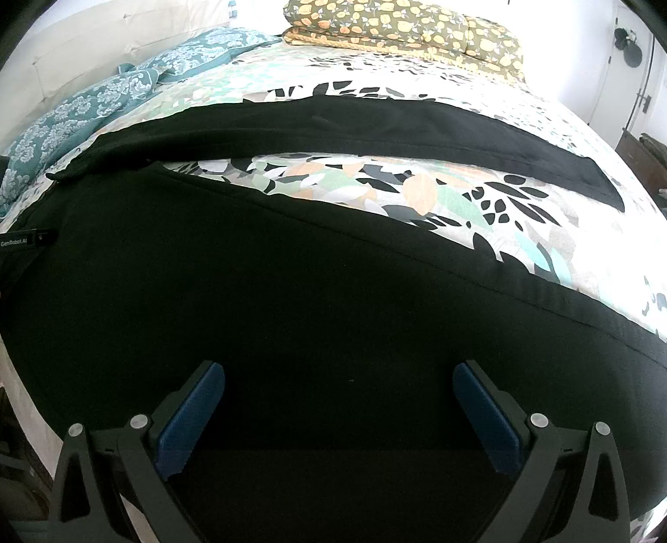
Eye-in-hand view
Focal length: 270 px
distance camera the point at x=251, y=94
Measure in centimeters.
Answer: About 38.9 centimeters.
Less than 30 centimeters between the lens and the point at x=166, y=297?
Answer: Yes
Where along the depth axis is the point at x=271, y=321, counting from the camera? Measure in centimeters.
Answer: Maybe 11.7 centimeters.
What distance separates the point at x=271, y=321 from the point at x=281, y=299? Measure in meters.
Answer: approx 0.012 meters
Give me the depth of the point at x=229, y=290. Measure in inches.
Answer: I'd say 5.0 inches.
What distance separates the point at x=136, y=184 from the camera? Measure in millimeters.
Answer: Approximately 185 millimeters.
